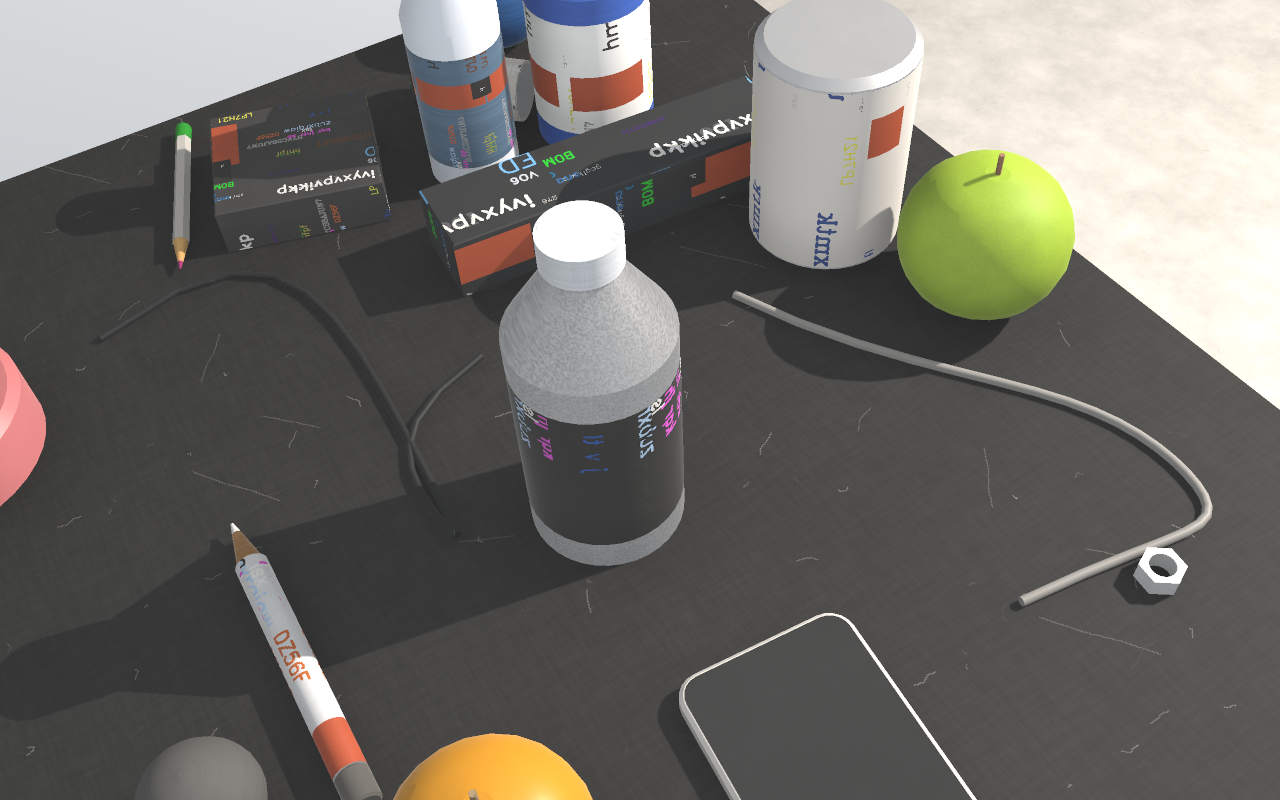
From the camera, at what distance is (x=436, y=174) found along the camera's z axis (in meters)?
0.661

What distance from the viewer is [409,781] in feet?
1.282

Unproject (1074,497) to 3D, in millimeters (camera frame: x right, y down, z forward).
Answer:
(179, 40, 514)

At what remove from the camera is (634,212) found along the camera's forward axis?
2.034 feet

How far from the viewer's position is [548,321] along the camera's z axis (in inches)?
16.48

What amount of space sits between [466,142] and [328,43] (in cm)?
46.6

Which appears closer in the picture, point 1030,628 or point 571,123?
point 1030,628

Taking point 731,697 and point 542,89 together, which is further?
point 542,89

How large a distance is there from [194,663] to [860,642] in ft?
0.837

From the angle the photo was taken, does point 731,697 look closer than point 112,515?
Yes

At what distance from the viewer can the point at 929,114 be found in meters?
1.674

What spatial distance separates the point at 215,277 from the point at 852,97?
1.051 ft

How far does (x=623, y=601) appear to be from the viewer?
1.613 ft

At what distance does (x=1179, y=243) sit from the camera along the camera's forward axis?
1.493 m

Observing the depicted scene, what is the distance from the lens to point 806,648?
46.5 cm

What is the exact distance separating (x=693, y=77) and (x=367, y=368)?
269 mm

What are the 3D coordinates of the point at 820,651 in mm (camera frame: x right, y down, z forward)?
(67, 94, 464)

